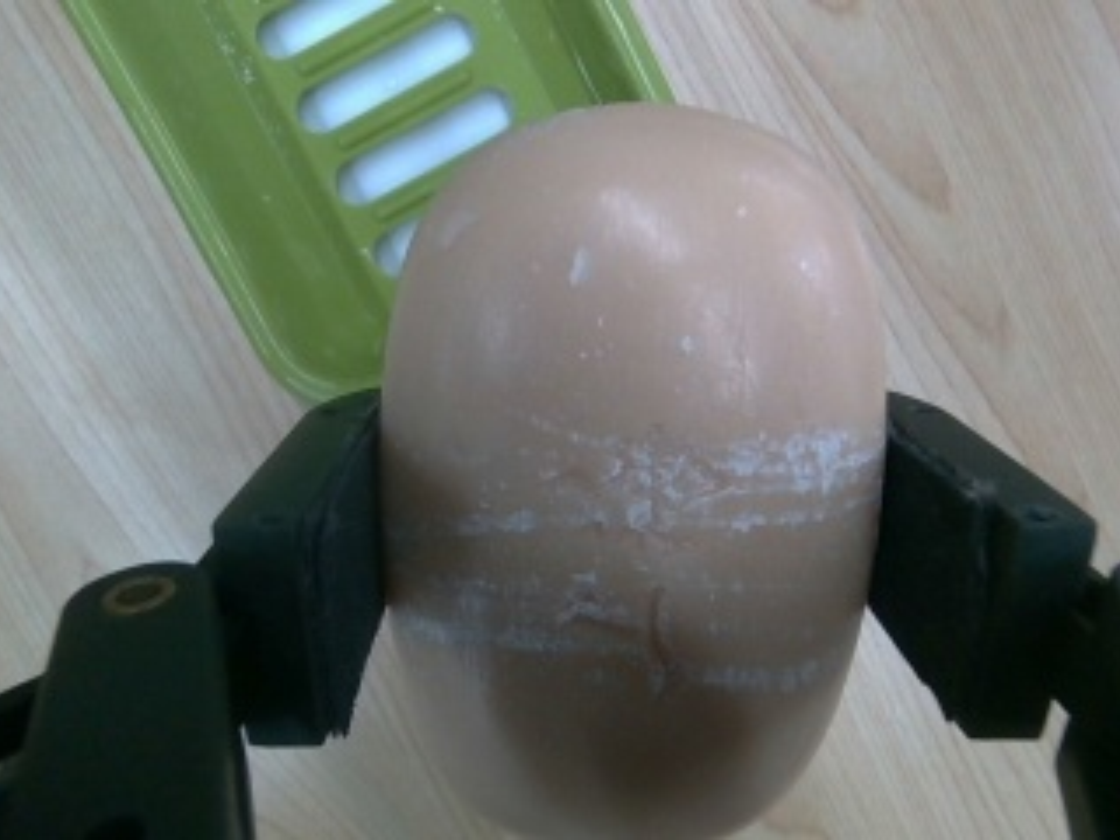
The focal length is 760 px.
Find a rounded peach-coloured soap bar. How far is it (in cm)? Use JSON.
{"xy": [635, 379], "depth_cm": 7.5}
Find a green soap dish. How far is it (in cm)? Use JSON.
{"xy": [313, 106], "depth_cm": 16.7}
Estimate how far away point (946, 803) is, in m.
0.197
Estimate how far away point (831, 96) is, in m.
0.177
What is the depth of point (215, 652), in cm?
6.0
